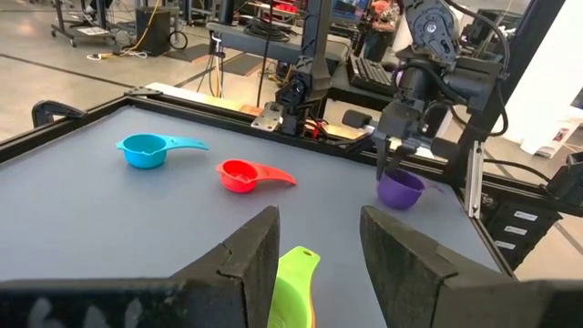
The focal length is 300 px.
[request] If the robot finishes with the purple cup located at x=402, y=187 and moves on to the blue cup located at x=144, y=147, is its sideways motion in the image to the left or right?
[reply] Left.
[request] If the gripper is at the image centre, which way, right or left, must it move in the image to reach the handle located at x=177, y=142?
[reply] Left.
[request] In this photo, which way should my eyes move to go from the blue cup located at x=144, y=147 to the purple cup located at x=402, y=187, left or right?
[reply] Right.
